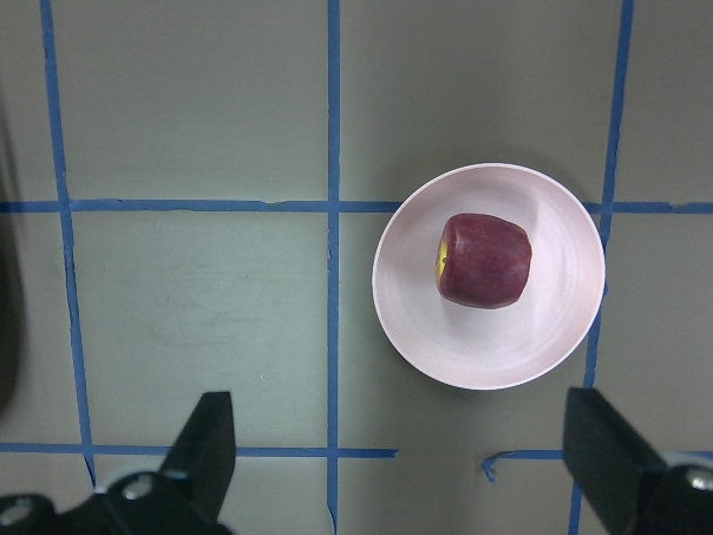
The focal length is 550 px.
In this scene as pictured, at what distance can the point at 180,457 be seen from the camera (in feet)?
0.365

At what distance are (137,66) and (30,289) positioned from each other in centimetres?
22.6

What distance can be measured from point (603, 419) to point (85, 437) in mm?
539

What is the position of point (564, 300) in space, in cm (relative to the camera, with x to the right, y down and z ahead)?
(18.6, 3.0, 49.2)

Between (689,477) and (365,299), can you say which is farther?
(365,299)

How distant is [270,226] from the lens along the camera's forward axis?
1.621 ft

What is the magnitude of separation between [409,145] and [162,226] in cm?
23.0

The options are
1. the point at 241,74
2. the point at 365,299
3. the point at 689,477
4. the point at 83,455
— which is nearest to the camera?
the point at 689,477

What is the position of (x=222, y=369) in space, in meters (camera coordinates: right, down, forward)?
(-0.126, 0.096, 0.521)

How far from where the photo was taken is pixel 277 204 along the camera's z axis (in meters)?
0.490

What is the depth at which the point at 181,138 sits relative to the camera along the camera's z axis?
0.480m

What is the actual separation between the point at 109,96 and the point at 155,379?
259mm

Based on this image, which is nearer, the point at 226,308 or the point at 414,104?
the point at 414,104

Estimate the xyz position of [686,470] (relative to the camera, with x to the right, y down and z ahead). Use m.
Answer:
(0.061, 0.037, 0.101)

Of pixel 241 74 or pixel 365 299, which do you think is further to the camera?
pixel 365 299

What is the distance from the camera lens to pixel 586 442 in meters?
0.131

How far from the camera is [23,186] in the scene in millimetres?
490

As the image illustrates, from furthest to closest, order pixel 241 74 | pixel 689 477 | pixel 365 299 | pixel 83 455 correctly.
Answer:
pixel 83 455 → pixel 365 299 → pixel 241 74 → pixel 689 477

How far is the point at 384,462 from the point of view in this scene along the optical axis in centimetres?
53.7

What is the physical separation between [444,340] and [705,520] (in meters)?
0.420

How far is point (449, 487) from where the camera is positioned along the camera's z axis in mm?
542

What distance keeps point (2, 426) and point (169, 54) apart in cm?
38.9

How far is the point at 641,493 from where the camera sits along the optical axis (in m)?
0.106
